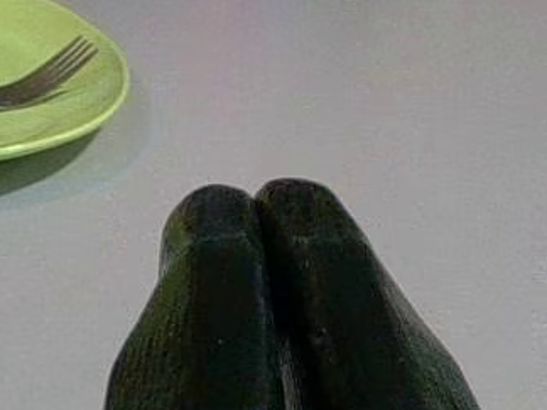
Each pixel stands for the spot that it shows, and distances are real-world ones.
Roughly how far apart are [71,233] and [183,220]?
148 millimetres

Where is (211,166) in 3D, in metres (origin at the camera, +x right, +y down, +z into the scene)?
(-0.025, -0.016, 0.278)

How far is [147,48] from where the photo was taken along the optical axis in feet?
1.304

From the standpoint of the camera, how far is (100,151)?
0.275 meters

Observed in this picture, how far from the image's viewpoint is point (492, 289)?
232 mm

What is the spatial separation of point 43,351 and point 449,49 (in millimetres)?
367

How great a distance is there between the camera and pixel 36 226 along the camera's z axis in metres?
0.226

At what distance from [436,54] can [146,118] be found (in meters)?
0.227

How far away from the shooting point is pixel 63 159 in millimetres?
264

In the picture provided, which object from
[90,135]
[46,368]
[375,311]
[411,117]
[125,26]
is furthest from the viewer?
[125,26]

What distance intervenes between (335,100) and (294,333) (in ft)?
0.979

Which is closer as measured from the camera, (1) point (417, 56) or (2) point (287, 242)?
(2) point (287, 242)

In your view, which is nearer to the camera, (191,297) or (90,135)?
(191,297)

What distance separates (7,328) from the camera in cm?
18.4

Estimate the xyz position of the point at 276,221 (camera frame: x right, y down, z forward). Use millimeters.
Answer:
(0, 2, 86)

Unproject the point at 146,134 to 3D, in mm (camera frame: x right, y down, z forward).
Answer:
(-55, -31, 294)

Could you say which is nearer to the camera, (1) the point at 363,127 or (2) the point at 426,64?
(1) the point at 363,127

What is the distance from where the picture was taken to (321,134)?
12.62 inches

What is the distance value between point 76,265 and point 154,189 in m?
0.053

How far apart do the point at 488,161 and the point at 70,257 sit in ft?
0.637

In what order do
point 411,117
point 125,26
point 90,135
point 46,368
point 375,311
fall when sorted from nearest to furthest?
point 375,311
point 46,368
point 90,135
point 411,117
point 125,26

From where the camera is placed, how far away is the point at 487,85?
0.411 meters

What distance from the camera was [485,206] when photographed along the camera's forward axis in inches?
11.05
